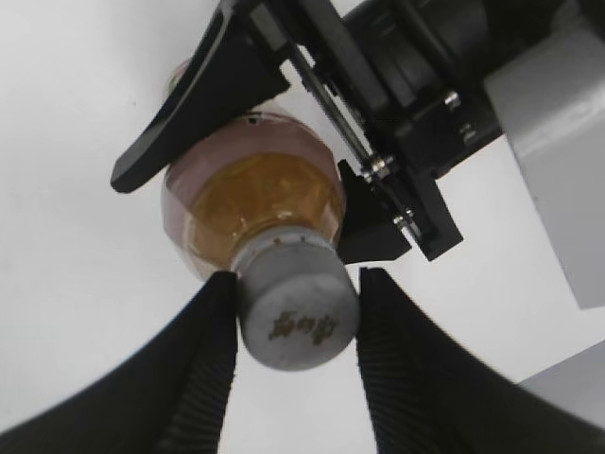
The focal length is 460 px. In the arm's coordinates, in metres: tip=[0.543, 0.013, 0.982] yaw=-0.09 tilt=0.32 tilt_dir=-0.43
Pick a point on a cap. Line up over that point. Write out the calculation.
Cap: at (302, 318)
Where the gripper would land: (300, 307)
Error right in the image ≈ -0.003 m
Error up in the image ≈ 0.009 m (measured in the arm's xy plane; from this camera angle, the point appears below the landing spot)
Image right, in the arm's axes = (cos(yaw), sin(yaw)) = (cos(-0.09), sin(-0.09)) = (0.996, -0.090)
Image up, in the arm's axes = (-sin(yaw), cos(yaw)) = (0.090, 0.996)
Move = error right × image right + error up × image up = -0.003 × (0.996, -0.090) + 0.009 × (0.090, 0.996) = (-0.002, 0.009) m
Target = tip + move = (0.543, 0.013) + (-0.002, 0.009) = (0.541, 0.022) m
Length of the move = √((-0.002)² + 0.009²) = 0.009 m
Lined up to begin with (within 0.02 m)? 0.009 < 0.02, so yes
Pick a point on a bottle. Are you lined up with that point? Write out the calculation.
Bottle: at (256, 203)
Where the gripper would land: (300, 307)
Error right in the image ≈ -0.004 m
Error up in the image ≈ 0.019 m
Image right, in the arm's axes = (cos(yaw), sin(yaw)) = (cos(-0.09), sin(-0.09)) = (0.996, -0.090)
Image up, in the arm's axes = (-sin(yaw), cos(yaw)) = (0.090, 0.996)
Move = error right × image right + error up × image up = -0.004 × (0.996, -0.090) + 0.019 × (0.090, 0.996) = (-0.002, 0.019) m
Target = tip + move = (0.543, 0.013) + (-0.002, 0.019) = (0.541, 0.032) m
Length of the move = √((-0.002)² + 0.019²) = 0.019 m
Lined up (within 0.02 m)? 0.019 < 0.02, so yes
